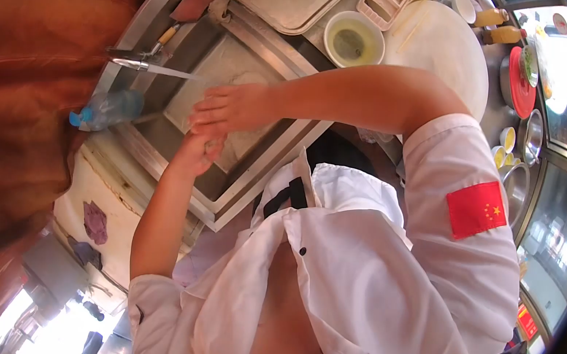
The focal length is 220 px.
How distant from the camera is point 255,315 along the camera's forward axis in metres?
0.207

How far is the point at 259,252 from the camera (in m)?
0.266

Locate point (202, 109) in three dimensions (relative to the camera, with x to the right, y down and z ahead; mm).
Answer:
(-147, -122, 376)

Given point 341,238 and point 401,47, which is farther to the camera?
point 401,47

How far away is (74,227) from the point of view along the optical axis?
2.026 feet

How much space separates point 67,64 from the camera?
13.42 inches

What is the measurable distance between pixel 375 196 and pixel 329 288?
0.334 m

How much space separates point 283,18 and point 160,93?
2.002ft

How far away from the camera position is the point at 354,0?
480 mm

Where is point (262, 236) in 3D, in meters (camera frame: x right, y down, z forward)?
(-0.026, 0.078, 0.285)

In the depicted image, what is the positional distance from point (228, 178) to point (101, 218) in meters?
0.531

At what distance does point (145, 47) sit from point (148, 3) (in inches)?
6.07

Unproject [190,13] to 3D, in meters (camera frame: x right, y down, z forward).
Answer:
(-0.248, -0.448, 0.453)

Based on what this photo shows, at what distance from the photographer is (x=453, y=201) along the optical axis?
0.148 meters

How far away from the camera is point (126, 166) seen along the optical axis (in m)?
0.637

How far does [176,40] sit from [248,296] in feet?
2.164

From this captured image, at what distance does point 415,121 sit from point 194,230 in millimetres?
718

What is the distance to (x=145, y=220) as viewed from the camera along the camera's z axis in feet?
1.228

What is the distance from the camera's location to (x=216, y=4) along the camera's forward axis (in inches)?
17.94
